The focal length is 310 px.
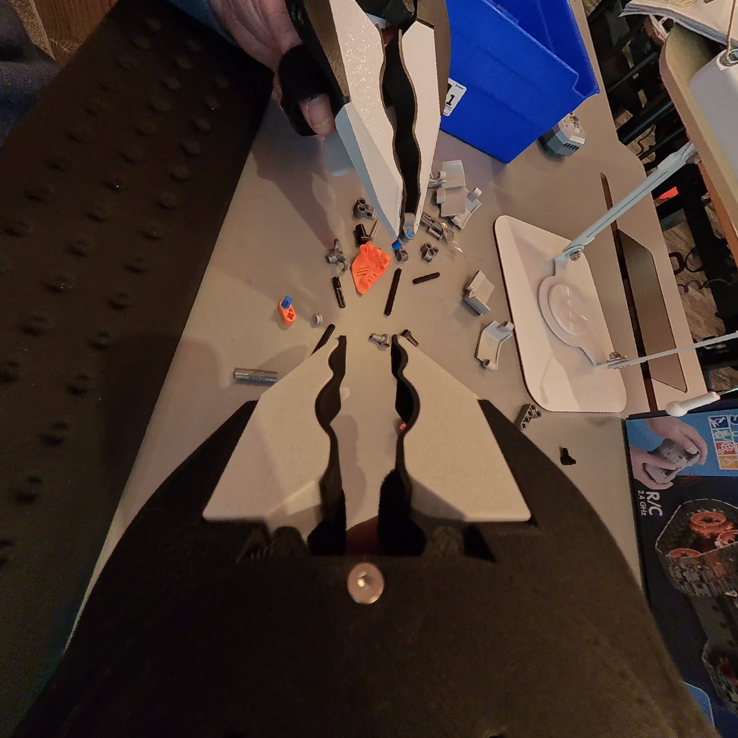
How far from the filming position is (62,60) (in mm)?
521

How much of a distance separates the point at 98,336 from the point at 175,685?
156mm

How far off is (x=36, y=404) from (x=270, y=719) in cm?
15.7

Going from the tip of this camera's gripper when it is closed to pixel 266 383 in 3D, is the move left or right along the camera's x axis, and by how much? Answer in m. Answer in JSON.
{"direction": "left", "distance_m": 0.064}

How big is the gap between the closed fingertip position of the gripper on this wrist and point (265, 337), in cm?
8.2

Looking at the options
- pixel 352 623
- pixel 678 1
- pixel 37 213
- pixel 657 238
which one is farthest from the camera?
pixel 657 238

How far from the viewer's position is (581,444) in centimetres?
30.7

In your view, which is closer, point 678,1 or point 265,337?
point 265,337

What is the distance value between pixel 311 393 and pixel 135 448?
0.111 m

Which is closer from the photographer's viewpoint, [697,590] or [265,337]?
[265,337]

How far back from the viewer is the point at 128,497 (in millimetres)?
149

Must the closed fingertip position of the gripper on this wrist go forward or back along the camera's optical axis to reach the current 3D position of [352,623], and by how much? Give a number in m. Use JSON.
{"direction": "back", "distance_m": 0.107}

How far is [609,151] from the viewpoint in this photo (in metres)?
0.581

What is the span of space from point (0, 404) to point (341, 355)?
0.450 ft

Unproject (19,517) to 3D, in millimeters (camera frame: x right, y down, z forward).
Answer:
(-132, 56, 117)

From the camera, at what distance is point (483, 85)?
306mm

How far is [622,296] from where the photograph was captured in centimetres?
43.5

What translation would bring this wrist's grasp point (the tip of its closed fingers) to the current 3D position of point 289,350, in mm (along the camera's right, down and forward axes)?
(-53, 3, 52)

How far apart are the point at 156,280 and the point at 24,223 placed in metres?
0.056

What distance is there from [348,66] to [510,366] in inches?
9.85

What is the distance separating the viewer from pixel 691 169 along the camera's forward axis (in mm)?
1739

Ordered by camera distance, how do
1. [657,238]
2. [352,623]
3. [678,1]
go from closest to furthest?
[352,623], [678,1], [657,238]

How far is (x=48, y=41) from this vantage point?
1.641ft

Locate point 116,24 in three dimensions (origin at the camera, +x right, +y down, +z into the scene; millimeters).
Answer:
(-157, -215, 193)

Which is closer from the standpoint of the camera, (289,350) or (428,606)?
(428,606)

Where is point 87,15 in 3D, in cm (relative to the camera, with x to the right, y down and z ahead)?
(-42.0, -52.7, 46.2)

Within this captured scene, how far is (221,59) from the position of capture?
220 mm
